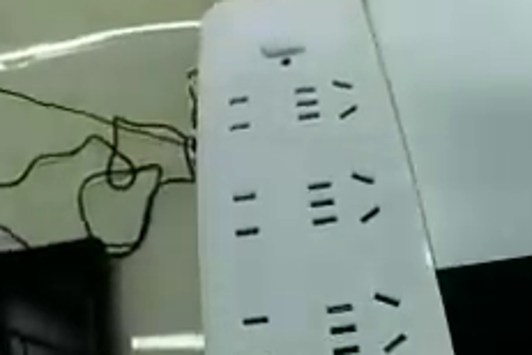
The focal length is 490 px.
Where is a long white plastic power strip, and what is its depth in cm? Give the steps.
Pixel: (321, 291)
Edge pixels: (201, 311), (431, 260)
Span in pixels = √((431 − 201)² + (311 − 260)²) = 236 px
True span ≈ 7.2 cm
Depth = focal length × true span ÷ span in pixels = 490 × 7.2 ÷ 236 = 14.9 cm
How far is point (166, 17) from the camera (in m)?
1.246
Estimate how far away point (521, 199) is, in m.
0.178
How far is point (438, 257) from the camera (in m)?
0.164
